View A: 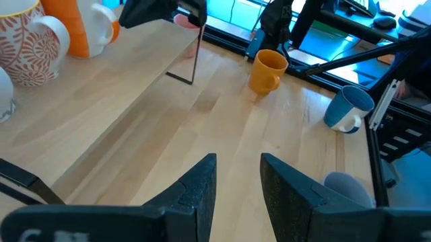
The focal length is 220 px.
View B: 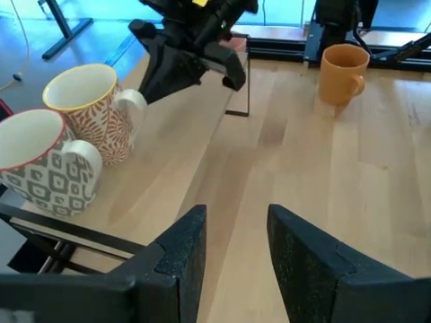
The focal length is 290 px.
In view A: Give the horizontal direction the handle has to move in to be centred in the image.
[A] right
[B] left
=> [A]
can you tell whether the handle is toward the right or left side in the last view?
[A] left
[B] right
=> [A]
